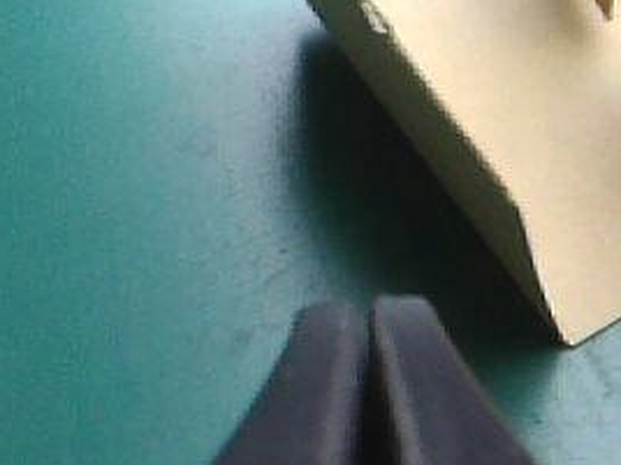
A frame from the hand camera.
i need the depth for pixel (56, 133) Answer: Approx. 41.5 cm
What depth does the camera see pixel (346, 146) at? Answer: Approx. 39.8 cm
Pixel (425, 225) is how far from the camera? Answer: Approx. 37.5 cm
Distance to pixel (8, 19) exceeds distance to pixel (327, 318) by how much? Answer: Approx. 34.1 cm
How far does pixel (209, 209) lie from the point of view of this shot? Answer: Approx. 38.7 cm
Is it more than 20 cm from the camera to pixel (251, 93)? Answer: Yes
How far apart are pixel (425, 225) and pixel (8, 19) in real space, point to point? Answer: Approx. 19.5 cm
